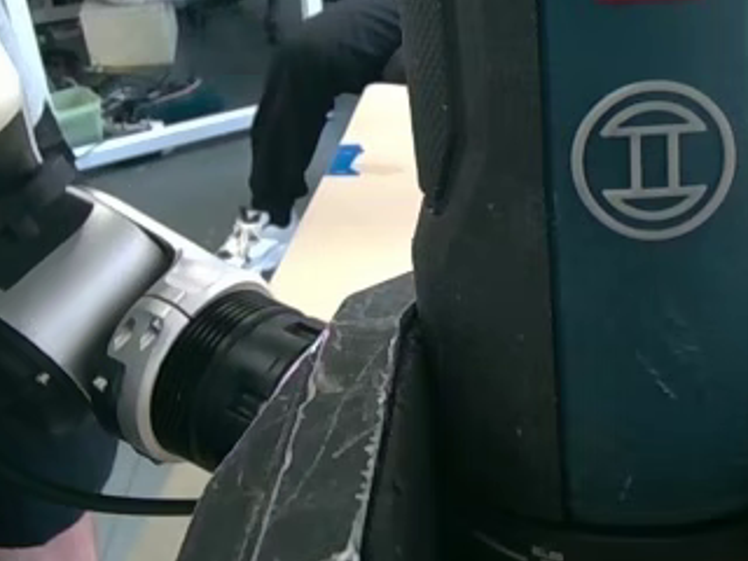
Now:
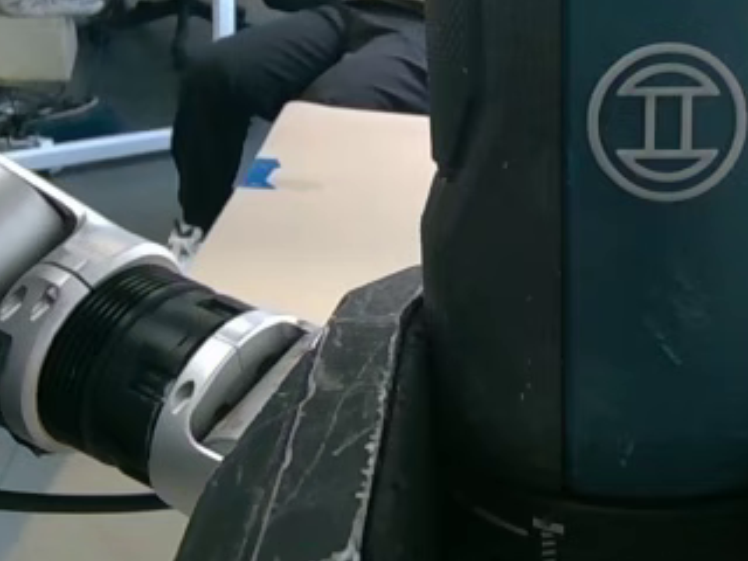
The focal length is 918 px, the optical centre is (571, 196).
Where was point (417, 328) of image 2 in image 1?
on the gripper
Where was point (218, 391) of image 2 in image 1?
hidden
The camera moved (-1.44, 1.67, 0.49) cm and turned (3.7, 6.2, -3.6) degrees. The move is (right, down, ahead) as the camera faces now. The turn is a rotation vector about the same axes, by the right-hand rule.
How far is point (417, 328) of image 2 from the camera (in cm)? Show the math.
Same point in image 1: it moves with the camera, so can't triangulate
Estimated depth: about 7.7 cm
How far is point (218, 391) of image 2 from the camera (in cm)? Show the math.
Same point in image 1: hidden, so can't triangulate
Estimated depth: about 23.2 cm
